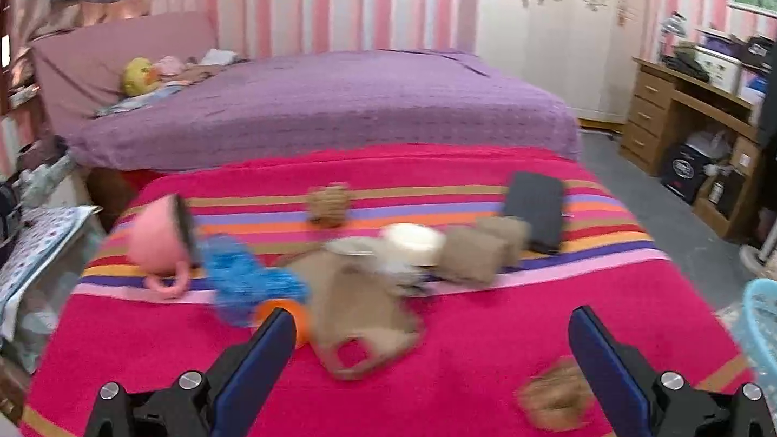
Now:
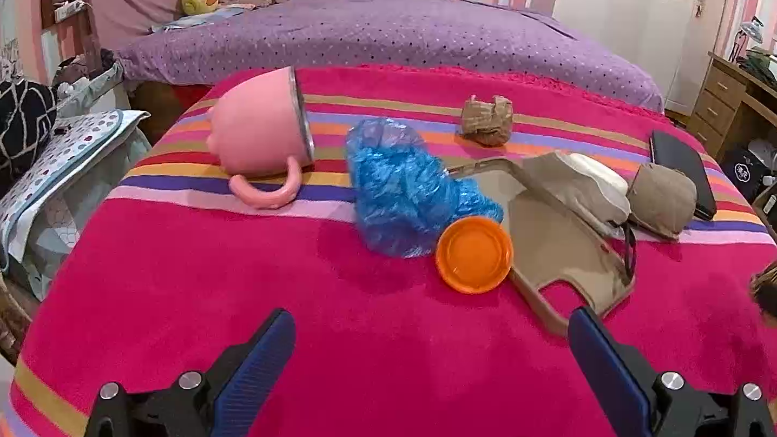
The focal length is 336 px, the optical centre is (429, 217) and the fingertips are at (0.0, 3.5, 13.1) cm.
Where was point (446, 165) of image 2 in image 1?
[272, 259]
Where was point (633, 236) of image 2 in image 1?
[436, 292]
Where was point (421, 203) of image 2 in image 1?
[245, 292]
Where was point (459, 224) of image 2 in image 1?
[267, 305]
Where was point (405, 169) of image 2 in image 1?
[233, 270]
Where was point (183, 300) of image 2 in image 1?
[123, 363]
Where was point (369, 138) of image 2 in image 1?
[215, 249]
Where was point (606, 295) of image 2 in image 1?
[393, 347]
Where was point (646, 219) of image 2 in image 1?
[455, 274]
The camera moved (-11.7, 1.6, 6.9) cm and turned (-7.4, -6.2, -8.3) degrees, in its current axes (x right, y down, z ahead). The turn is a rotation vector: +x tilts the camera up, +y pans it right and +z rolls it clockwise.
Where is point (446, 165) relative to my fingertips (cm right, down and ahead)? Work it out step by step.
Same point in image 1: (272, 259)
Lens distortion: too large to triangulate
Depth by eye ≈ 26.0 cm
Right of the camera = (x - centre x) * depth / focal length = (446 - 429) * 26.0 / 336 = 1.3 cm
Down from the camera = (y - centre y) * depth / focal length = (165 - 217) * 26.0 / 336 = -4.0 cm
Offset = (right, down, depth) - fingertips = (1.3, -4.0, 26.0) - (0.0, 3.5, 13.1) = (1.3, -7.5, 12.9) cm
Between the fingers? no
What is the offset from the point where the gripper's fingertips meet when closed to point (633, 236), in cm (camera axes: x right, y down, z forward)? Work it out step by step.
Same point in image 1: (436, 292)
Lens distortion: too large to triangulate
Depth by eye ≈ 20.0 cm
Right of the camera ≈ 14.1 cm
Down from the camera ≈ 1.3 cm
Offset = (right, down, depth) - fingertips = (14.1, 1.3, 20.0) - (0.0, 3.5, 13.1) = (14.1, -2.2, 6.9) cm
Between the fingers? no
